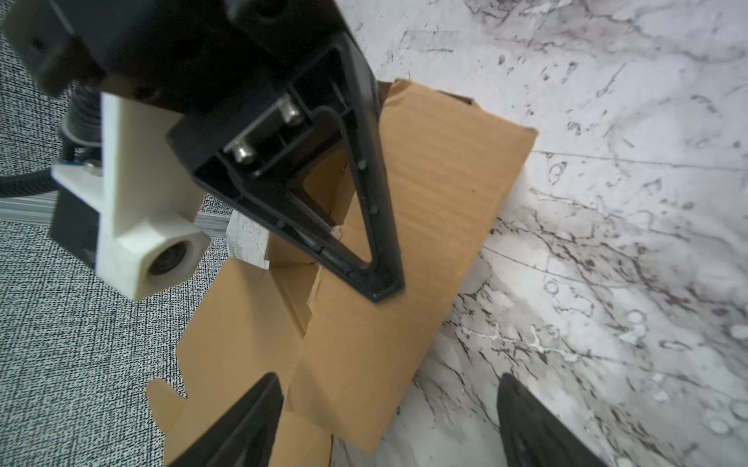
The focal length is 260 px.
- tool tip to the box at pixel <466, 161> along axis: 0.015 meters
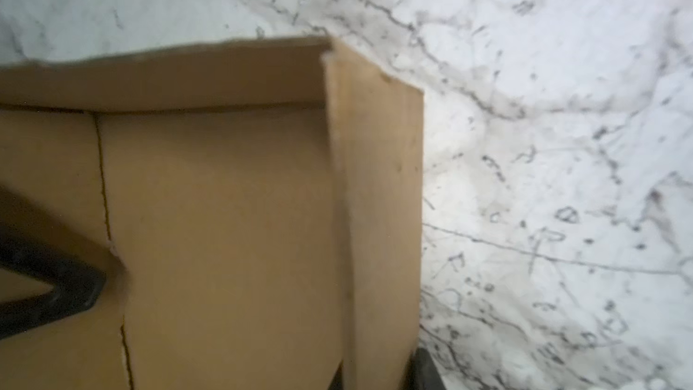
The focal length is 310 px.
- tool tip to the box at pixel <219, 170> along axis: 0.036 meters
